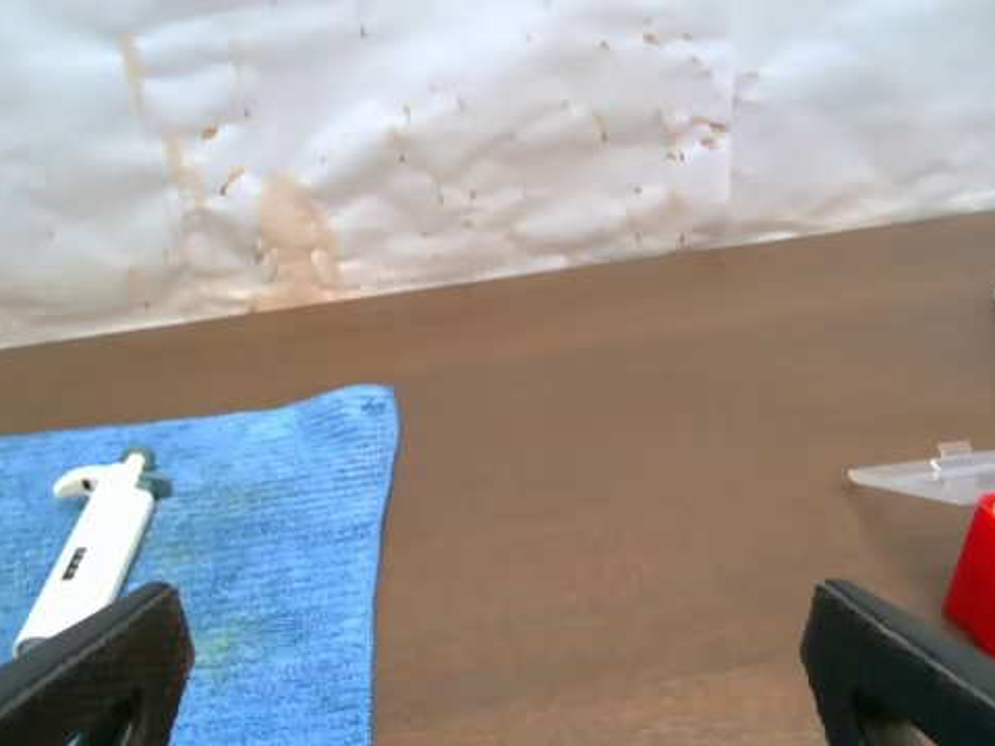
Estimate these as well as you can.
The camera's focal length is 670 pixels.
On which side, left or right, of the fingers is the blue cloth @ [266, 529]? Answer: It's left for the blue cloth @ [266, 529].
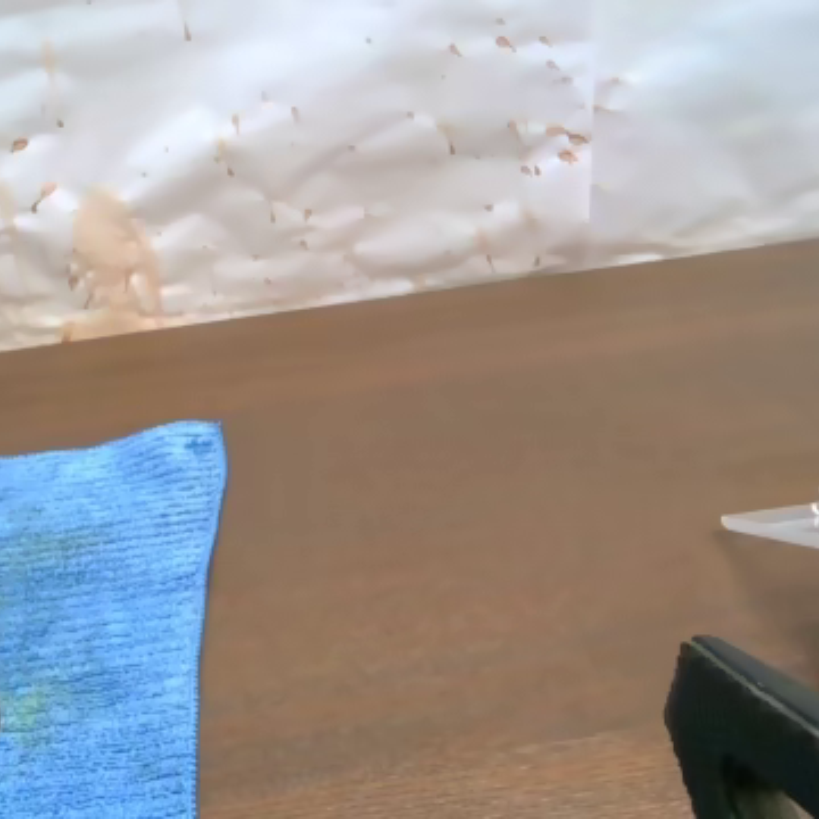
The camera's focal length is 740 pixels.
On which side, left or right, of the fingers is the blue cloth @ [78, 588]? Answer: It's left for the blue cloth @ [78, 588].
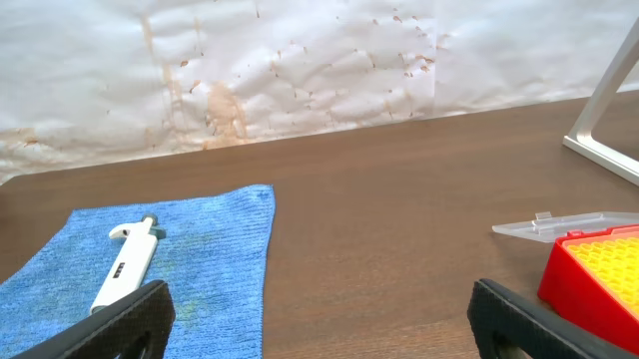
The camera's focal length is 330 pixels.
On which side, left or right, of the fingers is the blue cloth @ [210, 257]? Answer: It's left for the blue cloth @ [210, 257].
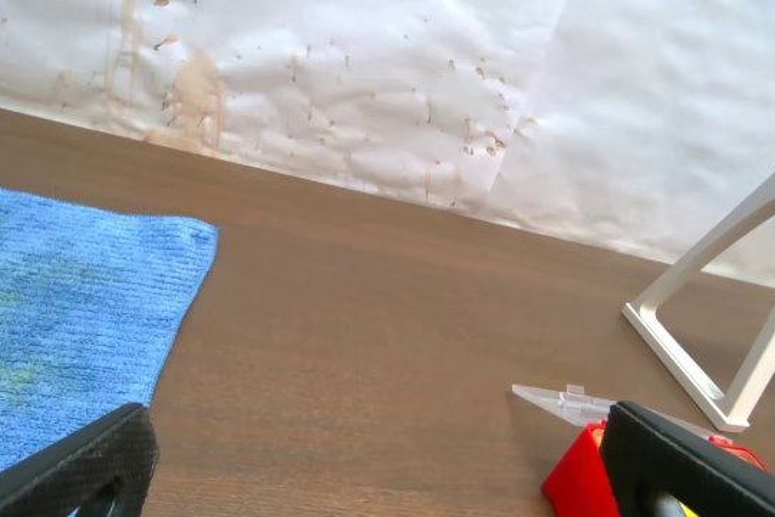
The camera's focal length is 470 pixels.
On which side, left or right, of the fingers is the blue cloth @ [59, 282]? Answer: It's left for the blue cloth @ [59, 282].
